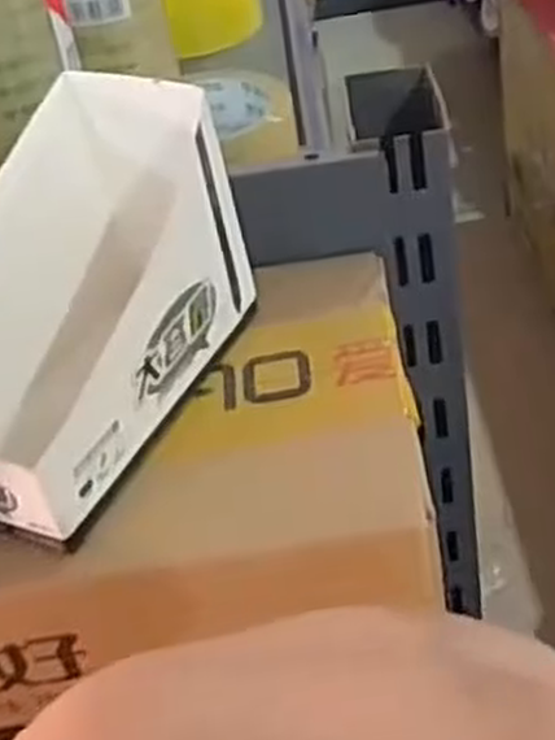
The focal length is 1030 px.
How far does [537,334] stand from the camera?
206.3 cm

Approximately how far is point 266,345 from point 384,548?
0.101 metres

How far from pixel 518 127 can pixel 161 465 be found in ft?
6.798

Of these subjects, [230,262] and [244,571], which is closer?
[244,571]

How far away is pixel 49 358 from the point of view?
406 millimetres

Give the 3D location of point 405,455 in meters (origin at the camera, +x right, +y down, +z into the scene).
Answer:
(0.043, 0.028, 0.353)

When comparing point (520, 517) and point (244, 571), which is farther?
point (520, 517)

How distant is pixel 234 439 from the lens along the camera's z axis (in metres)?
0.373

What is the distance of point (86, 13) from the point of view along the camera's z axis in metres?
0.676

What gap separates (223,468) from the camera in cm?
36.5

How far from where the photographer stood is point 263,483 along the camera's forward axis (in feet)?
1.169

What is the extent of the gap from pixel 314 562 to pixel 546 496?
175.5cm

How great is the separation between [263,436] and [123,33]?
41.9cm

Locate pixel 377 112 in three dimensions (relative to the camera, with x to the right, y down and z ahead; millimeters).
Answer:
(45, -115, 452)

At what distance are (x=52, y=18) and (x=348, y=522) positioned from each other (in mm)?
396

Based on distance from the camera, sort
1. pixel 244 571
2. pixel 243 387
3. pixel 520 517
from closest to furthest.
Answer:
pixel 244 571 → pixel 243 387 → pixel 520 517

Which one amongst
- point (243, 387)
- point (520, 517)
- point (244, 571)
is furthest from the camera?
point (520, 517)

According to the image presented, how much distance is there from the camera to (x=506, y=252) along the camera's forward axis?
7.357 feet

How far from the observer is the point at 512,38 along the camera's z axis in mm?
2200

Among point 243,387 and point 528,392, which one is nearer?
point 243,387

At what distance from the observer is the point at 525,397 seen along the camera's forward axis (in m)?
2.020

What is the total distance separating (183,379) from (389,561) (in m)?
0.100

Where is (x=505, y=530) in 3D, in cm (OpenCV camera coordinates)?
(39.6, 27.6, 181.6)
